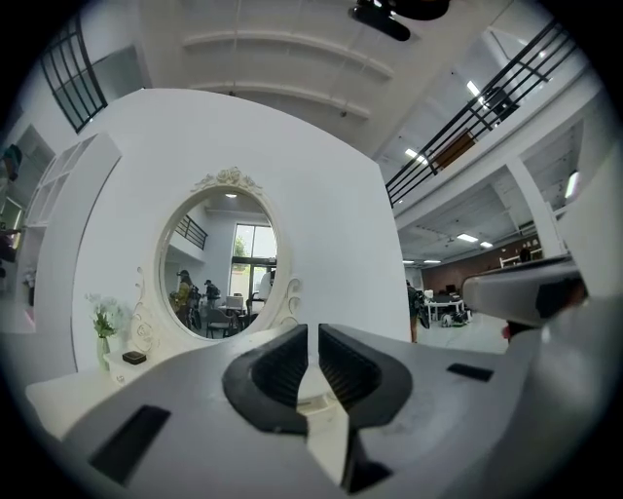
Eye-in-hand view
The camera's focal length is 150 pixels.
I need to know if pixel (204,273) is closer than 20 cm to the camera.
No.
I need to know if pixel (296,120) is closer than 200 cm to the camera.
Yes.
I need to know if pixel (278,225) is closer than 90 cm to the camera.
Yes.
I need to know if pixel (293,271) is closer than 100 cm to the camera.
Yes.
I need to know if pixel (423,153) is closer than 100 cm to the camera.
No.
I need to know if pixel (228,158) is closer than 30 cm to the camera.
No.
